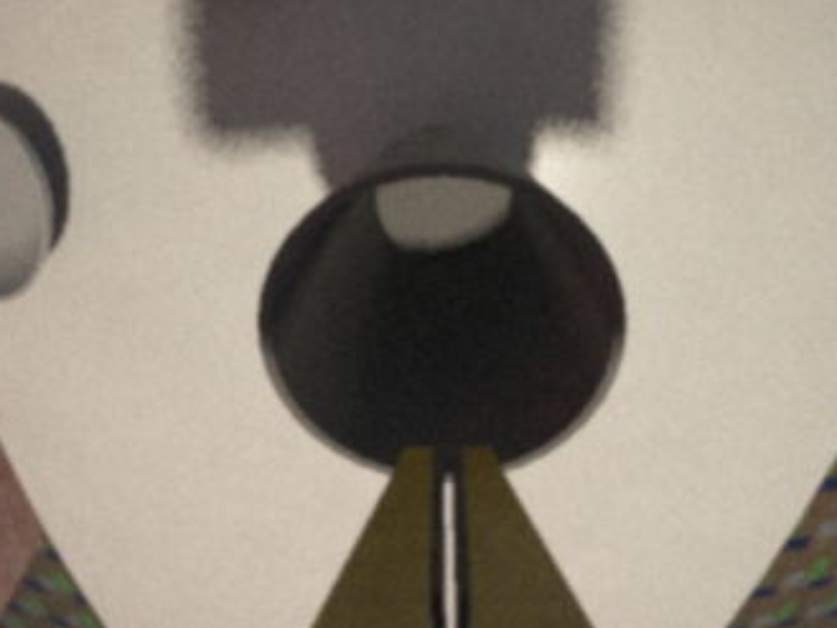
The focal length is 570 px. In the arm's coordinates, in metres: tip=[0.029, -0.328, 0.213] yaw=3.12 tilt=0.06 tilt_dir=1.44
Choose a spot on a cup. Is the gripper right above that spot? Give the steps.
Cup: at (441, 308)
Where the gripper would land: (446, 214)
Offset right in the image ≈ -0.001 m
Offset up in the image ≈ -0.024 m
Image right, in the arm's axes = (cos(yaw), sin(yaw)) = (cos(3.12), sin(3.12)) = (-1.000, 0.022)
Image up, in the arm's axes = (-sin(yaw), cos(yaw)) = (-0.022, -1.000)
Move = offset right × image right + offset up × image up = -0.001 × (-1.000, 0.022) + (-0.024) × (-0.022, -1.000) = (0.002, 0.024) m
Goal = tip + move = (0.029, -0.328) + (0.002, 0.024) = (0.031, -0.304) m
Length of the move = √(0.002² + 0.024²) = 0.024 m
Lined up (within 0.02 m)? 0.024 ≥ 0.02, so no
